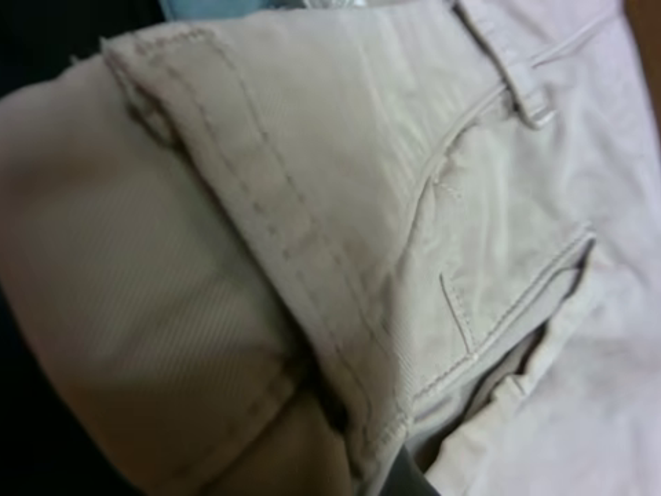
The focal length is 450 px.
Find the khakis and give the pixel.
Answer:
[444, 207]

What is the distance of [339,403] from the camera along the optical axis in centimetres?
9.7

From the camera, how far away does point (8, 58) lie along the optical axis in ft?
0.357

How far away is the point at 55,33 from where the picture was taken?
0.371 ft

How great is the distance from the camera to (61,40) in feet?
0.371

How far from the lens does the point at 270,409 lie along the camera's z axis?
0.305 feet
